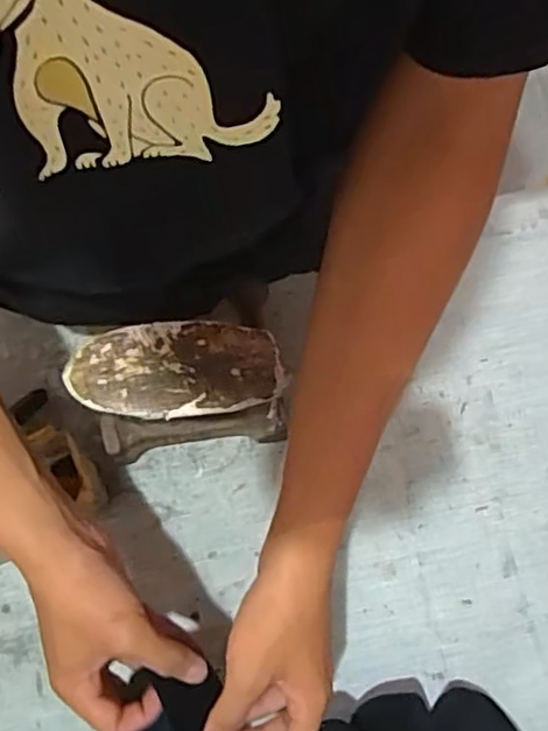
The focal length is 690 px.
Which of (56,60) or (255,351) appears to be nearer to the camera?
(56,60)

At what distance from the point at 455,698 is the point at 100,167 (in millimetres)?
441

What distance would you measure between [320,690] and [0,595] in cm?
31.8

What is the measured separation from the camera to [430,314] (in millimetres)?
373

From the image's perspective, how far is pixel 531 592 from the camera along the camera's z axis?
540mm

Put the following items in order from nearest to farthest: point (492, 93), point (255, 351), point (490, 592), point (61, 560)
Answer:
point (492, 93)
point (61, 560)
point (255, 351)
point (490, 592)

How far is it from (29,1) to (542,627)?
0.52 meters

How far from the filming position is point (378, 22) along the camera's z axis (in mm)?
294

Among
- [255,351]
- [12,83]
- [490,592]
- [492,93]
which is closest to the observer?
[12,83]

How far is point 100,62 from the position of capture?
27.3 centimetres

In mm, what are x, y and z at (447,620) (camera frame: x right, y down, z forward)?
(143, 211, 538)

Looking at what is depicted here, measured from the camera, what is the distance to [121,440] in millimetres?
569

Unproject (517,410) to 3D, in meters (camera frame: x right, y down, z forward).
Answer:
(0.215, 0.041, 0.596)

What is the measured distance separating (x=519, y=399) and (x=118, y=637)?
1.297 ft

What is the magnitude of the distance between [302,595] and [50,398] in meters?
0.35

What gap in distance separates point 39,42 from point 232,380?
0.740 feet

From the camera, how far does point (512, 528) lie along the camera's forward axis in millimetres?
561

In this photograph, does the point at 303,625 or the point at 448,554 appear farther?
the point at 448,554

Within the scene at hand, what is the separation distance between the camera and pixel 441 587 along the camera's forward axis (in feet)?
1.80

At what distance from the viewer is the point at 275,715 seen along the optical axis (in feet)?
1.42

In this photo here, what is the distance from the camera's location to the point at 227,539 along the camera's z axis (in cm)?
57.7

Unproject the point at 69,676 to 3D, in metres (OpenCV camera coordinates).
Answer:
(-0.123, 0.187, 0.402)
